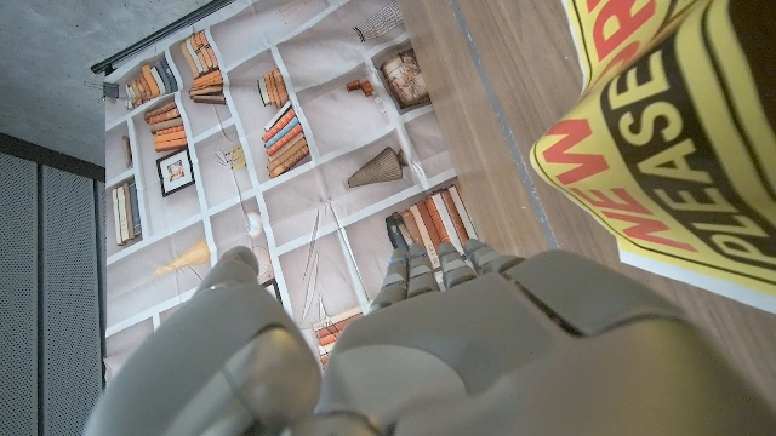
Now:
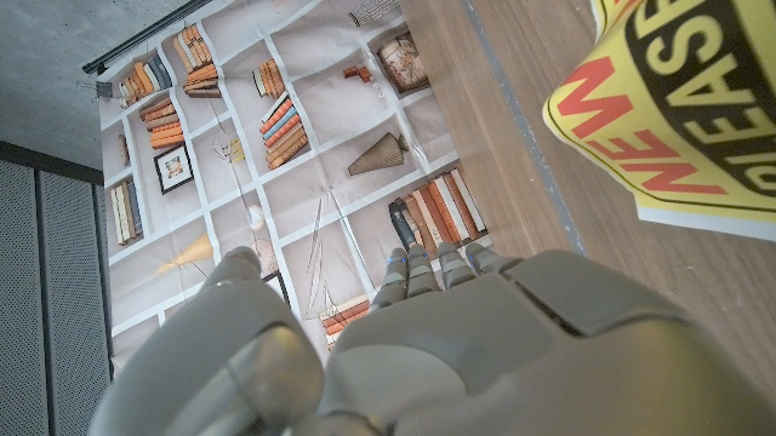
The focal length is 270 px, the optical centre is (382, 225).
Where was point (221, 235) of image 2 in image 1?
[219, 240]
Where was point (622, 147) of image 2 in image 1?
[602, 198]
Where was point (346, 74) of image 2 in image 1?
[349, 87]
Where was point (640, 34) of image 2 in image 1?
[613, 106]
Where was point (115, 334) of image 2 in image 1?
[109, 335]
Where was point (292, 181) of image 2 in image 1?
[292, 190]
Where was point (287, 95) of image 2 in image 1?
[291, 105]
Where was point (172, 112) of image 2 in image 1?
[177, 115]
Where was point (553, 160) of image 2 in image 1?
[543, 192]
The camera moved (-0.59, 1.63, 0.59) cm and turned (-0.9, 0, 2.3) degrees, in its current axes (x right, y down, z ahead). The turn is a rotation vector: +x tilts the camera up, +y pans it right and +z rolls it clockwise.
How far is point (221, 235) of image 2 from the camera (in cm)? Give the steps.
In image 1: (219, 240)
Lens distortion: small
Corrected for the turn = (219, 240) rotated by (0.9, 0, -2.3) degrees = (220, 242)
Parallax in y = 242 − 235 = 7 px, too small to triangulate
Depth by eye ≈ 60.6 cm
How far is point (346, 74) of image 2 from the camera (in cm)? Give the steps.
In image 1: (349, 87)
Lens distortion: small, but non-square pixels can throw off triangulation
Depth by eye ≈ 62.1 cm
